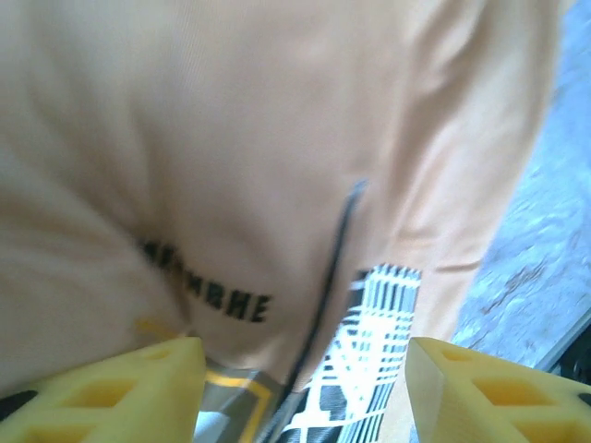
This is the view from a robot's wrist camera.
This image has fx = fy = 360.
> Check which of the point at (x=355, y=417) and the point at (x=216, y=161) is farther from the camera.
point at (x=355, y=417)
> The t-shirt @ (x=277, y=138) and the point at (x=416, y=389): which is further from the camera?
t-shirt @ (x=277, y=138)
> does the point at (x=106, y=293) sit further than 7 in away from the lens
Nope.
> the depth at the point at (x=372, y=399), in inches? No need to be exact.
5
